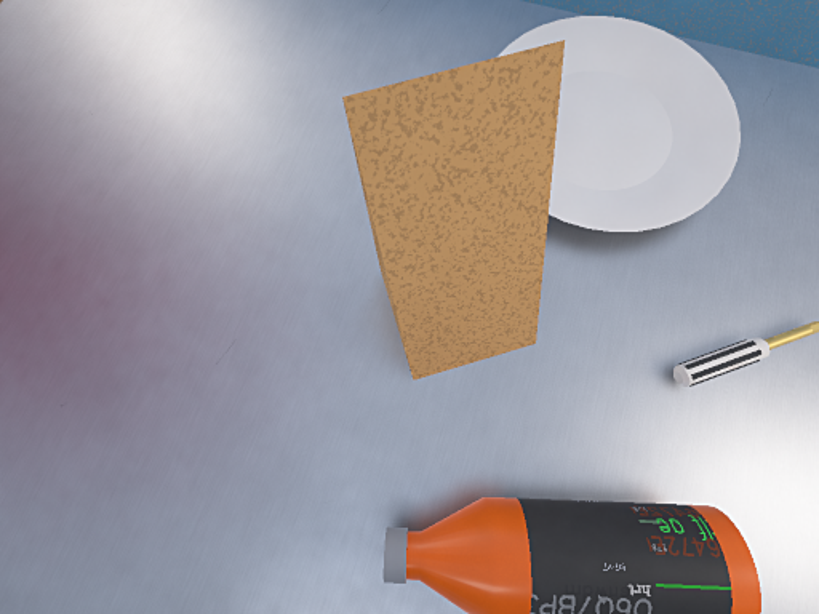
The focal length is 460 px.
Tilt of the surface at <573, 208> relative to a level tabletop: 21°
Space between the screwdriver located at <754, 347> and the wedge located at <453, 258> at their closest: 100 mm
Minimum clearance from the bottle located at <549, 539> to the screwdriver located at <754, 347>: 81 mm
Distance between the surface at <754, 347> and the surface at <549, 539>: 212 mm
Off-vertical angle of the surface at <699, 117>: 69°
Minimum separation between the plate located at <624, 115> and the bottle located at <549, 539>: 193 mm
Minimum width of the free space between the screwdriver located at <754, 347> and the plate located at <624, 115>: 100 mm
